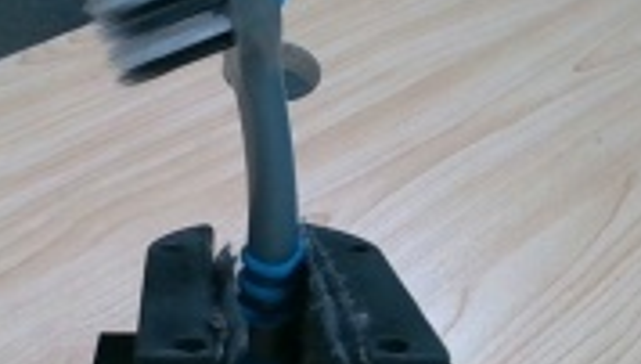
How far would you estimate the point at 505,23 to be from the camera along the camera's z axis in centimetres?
45.6

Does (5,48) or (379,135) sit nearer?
(379,135)

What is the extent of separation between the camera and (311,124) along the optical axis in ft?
1.24

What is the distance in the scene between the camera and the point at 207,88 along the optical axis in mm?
385

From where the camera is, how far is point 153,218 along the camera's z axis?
1.061 feet

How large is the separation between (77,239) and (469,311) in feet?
0.52

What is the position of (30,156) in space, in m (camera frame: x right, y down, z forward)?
(-0.130, -0.012, 0.336)

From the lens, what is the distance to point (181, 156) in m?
0.35

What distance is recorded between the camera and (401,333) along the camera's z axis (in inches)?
3.21

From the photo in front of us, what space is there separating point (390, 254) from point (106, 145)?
13.5cm

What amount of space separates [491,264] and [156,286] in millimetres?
261

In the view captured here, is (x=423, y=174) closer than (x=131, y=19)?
No

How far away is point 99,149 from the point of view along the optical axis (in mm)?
346

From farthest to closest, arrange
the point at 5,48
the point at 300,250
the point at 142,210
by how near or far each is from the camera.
the point at 5,48 > the point at 142,210 > the point at 300,250

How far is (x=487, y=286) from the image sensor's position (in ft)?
1.07

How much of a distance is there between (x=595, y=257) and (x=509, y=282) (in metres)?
0.04

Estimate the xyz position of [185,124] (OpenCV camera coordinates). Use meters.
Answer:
(-0.064, -0.027, 0.365)
